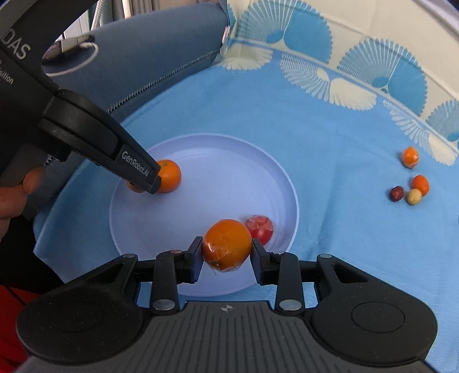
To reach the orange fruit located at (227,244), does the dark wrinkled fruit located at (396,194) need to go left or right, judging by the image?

left

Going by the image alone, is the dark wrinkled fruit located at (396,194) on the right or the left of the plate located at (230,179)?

right

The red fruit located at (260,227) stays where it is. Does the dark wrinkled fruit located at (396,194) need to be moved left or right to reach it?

left

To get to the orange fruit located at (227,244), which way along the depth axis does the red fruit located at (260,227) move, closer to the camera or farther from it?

closer

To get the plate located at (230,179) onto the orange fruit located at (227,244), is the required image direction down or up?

down

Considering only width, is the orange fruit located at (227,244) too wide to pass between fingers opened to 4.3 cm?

nope

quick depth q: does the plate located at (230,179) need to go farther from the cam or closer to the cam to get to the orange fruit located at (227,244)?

closer

